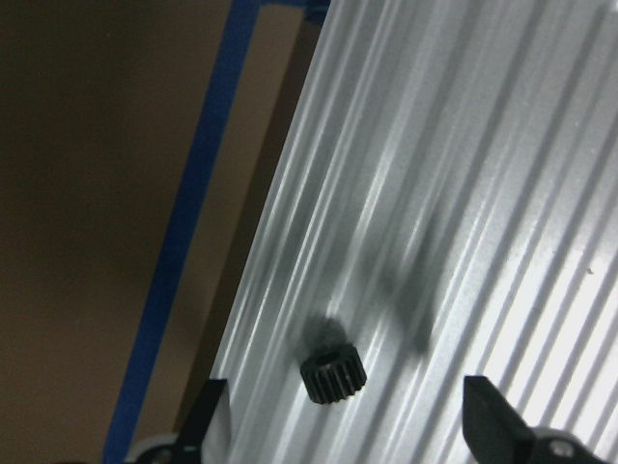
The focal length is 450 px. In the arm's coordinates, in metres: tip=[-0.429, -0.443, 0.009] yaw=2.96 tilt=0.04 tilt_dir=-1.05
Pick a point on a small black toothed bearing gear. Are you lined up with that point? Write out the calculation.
Small black toothed bearing gear: pixel (333, 374)
Going straight down, the gripper lands at: (344, 393)
Gap right in the picture ≈ -0.004 m
Gap up in the picture ≈ 0.009 m
Picture right, in the arm's axes = (cos(yaw), sin(yaw)) = (cos(2.96), sin(2.96)) = (-0.984, 0.181)
Picture up, in the arm's axes = (-sin(yaw), cos(yaw)) = (-0.181, -0.984)
Move = gap right × picture right + gap up × picture up = -0.004 × (-0.984, 0.181) + 0.009 × (-0.181, -0.984) = (0.002, -0.010) m
New position = tip + move = (-0.429, -0.443) + (0.002, -0.010) = (-0.427, -0.453) m
Length of the move = √(0.002² + (-0.010)²) = 0.010 m
Lined up (within 0.02 m)? 0.010 < 0.02, so yes
